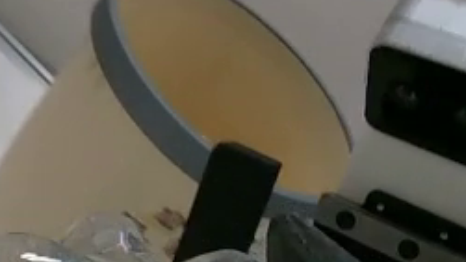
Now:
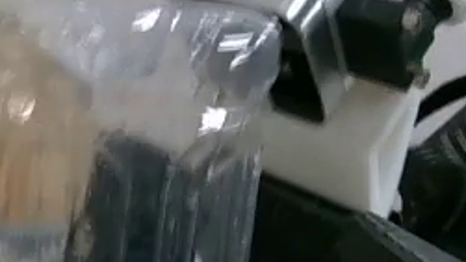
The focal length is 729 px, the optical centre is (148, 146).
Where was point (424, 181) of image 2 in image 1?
moved
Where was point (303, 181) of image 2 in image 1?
moved
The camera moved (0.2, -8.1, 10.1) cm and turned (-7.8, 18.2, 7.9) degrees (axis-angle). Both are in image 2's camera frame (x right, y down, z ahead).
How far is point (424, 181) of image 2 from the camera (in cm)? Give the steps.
In image 1: it moved, so can't triangulate
Depth: about 22.7 cm
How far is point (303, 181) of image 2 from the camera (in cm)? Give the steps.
In image 1: it moved, so can't triangulate
Depth: about 18.3 cm
